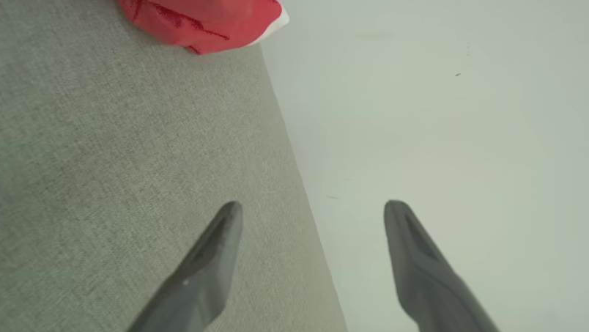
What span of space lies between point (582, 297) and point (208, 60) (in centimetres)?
87.2

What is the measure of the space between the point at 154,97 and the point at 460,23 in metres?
0.49

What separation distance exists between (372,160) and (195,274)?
0.59 m

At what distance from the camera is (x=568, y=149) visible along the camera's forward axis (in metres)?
0.58

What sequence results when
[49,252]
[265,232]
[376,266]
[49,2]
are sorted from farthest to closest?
[376,266]
[265,232]
[49,2]
[49,252]

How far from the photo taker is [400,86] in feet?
1.91

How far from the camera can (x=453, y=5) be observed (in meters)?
0.53

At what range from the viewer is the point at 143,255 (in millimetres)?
177

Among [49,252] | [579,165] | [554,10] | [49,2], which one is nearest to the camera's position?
[49,252]

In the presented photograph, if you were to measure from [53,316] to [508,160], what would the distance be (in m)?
0.67

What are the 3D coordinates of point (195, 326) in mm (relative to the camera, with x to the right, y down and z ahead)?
(-21, 34, 73)

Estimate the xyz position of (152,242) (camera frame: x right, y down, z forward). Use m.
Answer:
(-0.074, 0.040, 0.184)

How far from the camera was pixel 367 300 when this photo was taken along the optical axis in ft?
2.54

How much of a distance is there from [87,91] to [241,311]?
0.17 meters

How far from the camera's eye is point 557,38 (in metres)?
0.52

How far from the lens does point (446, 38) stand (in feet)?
1.79

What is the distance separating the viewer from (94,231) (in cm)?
15.6

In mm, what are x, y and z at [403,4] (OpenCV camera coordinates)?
(162, -238, 537)

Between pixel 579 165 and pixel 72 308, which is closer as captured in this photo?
pixel 72 308

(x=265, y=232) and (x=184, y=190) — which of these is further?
(x=265, y=232)

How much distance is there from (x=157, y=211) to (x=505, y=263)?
0.73 meters

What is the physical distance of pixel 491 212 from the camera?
64.6 centimetres

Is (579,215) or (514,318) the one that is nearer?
(579,215)
